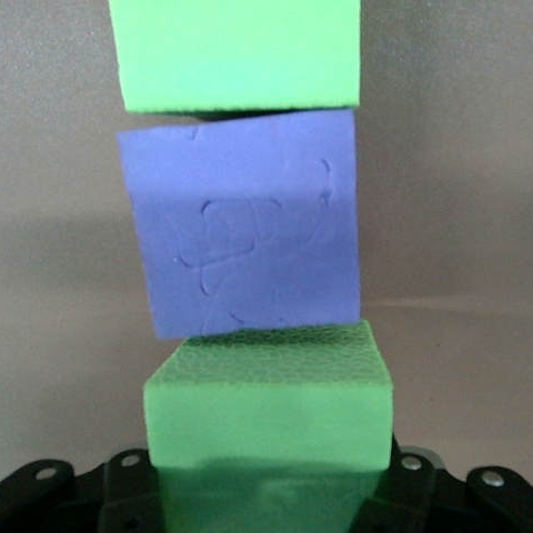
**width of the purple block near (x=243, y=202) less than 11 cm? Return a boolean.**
True

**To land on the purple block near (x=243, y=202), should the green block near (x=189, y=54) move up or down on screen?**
Down.

